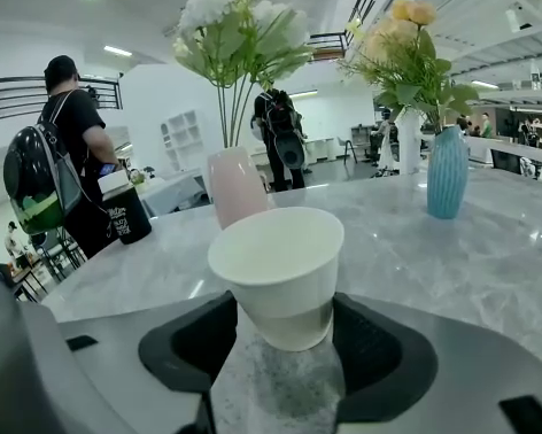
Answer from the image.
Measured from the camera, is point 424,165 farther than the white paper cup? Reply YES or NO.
YES

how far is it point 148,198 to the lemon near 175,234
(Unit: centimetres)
not visible

